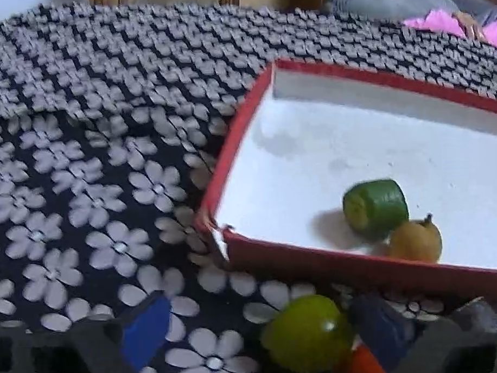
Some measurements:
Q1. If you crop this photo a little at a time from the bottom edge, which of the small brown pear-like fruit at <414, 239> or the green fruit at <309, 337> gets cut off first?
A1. the green fruit

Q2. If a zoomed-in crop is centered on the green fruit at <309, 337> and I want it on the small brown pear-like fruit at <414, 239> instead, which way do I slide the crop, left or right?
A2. right

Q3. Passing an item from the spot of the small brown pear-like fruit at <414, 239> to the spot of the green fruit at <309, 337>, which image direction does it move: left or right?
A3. left

